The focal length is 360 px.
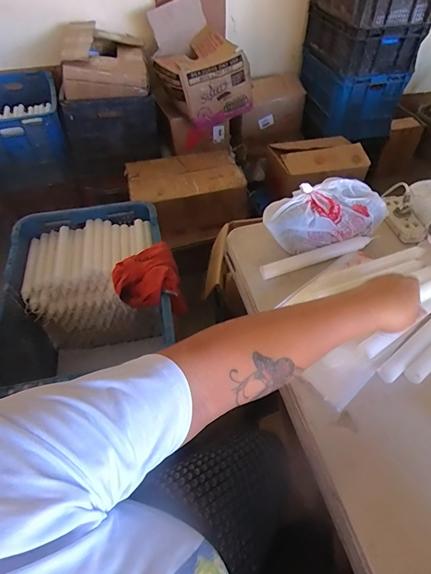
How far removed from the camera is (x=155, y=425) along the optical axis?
0.961 ft

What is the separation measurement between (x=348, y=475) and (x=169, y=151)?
160.2 cm

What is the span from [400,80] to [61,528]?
2143 mm

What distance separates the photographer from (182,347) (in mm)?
365

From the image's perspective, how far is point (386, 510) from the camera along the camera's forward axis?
37.4 centimetres

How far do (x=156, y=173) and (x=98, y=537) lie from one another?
4.472 feet

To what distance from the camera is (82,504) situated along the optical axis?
0.723ft

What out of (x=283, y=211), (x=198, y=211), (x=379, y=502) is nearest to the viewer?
(x=379, y=502)

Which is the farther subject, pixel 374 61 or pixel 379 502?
pixel 374 61

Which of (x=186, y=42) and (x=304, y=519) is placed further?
(x=186, y=42)

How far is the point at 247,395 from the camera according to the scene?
36.5 centimetres

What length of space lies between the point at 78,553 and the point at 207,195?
1.238 m

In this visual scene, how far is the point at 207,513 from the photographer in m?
0.501

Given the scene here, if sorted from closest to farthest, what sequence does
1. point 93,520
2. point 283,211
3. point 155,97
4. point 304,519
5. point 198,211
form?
point 93,520 → point 283,211 → point 304,519 → point 198,211 → point 155,97

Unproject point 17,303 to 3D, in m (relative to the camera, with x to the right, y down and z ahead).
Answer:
(-0.459, 0.037, 0.834)

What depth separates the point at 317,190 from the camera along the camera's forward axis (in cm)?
61.3

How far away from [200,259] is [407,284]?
3.490ft

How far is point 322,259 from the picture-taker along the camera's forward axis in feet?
1.957

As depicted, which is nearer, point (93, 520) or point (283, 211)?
point (93, 520)

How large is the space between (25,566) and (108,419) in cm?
9.6

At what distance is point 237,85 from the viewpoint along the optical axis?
149.2cm

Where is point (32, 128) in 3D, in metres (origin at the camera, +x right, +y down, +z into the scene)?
(-0.700, -0.607, 1.372)

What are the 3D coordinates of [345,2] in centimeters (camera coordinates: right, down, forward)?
(58.5, -128.0, 161.2)
